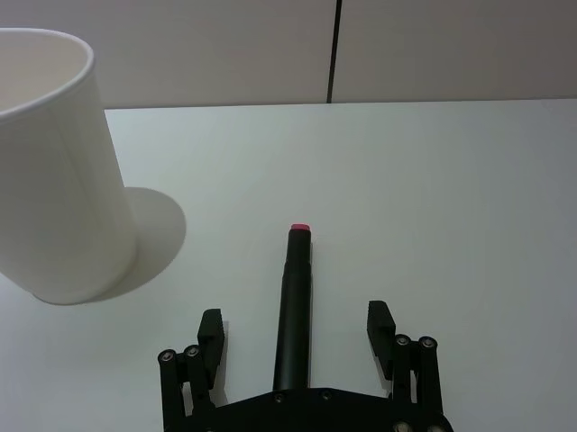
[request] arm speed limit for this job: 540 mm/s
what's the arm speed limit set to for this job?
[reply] the arm speed limit is 540 mm/s.
[request] camera to the black rod located at column 297, row 269 distance pls
(in millimeters) Digits only.
[reply] 190
[request] Is the distance from the camera to pixel column 425, row 263 greater than the distance to pixel column 96, row 399? Return a boolean.
[reply] true
[request] how far is it pixel column 425, row 263 to the black rod located at column 297, row 269
(in millimeters) Digits only.
[reply] 79
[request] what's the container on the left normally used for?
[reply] holding drinks
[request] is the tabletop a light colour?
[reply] yes, it's white
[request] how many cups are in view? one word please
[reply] one
